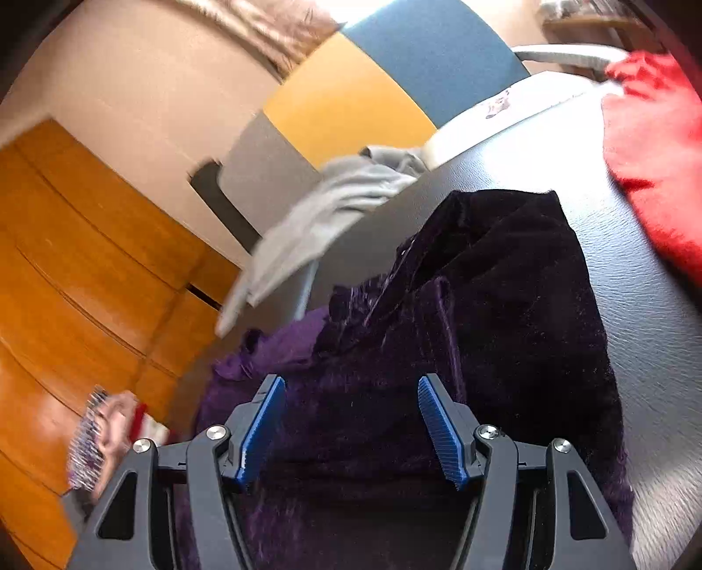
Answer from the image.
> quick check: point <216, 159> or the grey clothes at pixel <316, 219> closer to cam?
grey clothes at pixel <316, 219>
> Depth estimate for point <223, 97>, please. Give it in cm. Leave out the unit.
79.1
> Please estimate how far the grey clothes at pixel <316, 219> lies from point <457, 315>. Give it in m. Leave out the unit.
0.584
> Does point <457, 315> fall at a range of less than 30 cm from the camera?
Yes.
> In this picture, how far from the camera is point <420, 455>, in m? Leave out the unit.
0.115
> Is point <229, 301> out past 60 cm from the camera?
Yes.
